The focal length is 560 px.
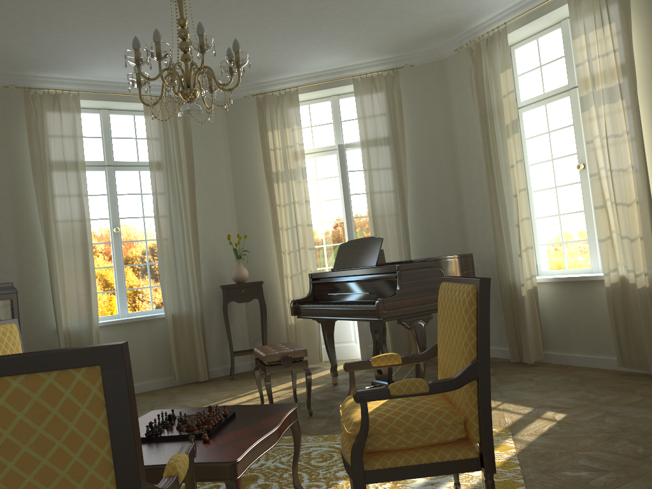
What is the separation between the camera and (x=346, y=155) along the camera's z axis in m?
6.98

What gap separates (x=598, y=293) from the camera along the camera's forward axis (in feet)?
17.1

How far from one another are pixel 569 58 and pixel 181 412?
4.91 meters

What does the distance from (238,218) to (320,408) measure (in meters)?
3.18

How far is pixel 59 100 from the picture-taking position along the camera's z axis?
6117mm

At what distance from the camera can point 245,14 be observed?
5.21 metres

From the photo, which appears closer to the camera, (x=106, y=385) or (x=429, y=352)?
(x=106, y=385)

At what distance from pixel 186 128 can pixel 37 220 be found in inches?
78.2

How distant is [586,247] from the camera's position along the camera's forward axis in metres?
5.62

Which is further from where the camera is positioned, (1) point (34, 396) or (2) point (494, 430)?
(2) point (494, 430)

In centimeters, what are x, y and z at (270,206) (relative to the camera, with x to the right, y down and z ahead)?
(-68, -47, 698)

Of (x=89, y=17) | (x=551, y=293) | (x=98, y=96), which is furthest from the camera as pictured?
(x=98, y=96)

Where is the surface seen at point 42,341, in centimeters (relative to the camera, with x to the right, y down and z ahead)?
(-302, 104, 602)

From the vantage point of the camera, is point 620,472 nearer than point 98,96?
Yes

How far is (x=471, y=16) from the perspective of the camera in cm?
579

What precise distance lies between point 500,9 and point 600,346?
3.44 m

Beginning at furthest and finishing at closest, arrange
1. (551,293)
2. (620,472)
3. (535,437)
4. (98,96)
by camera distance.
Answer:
(98,96) > (551,293) > (535,437) > (620,472)

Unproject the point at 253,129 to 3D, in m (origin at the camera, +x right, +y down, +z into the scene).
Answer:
(-0.94, -1.48, 7.25)

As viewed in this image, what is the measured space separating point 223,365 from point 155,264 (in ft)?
4.98

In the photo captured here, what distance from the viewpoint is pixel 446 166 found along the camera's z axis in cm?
666

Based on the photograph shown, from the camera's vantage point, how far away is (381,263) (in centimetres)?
496

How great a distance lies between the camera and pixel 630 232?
4.68m

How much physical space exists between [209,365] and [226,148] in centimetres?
276
